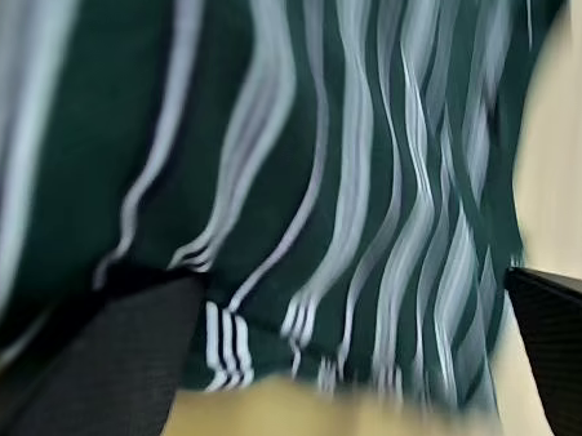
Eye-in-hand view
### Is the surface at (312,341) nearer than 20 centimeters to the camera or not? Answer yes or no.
Yes.

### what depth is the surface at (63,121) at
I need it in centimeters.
Roughly 8.2 centimeters.

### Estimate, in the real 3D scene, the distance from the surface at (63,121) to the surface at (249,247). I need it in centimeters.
About 4.7 centimeters, straight-line.

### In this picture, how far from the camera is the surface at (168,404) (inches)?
I'd say 3.1 inches.

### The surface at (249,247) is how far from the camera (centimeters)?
That's 10.3 centimeters.

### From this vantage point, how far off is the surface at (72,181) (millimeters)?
The depth is 82 millimeters.

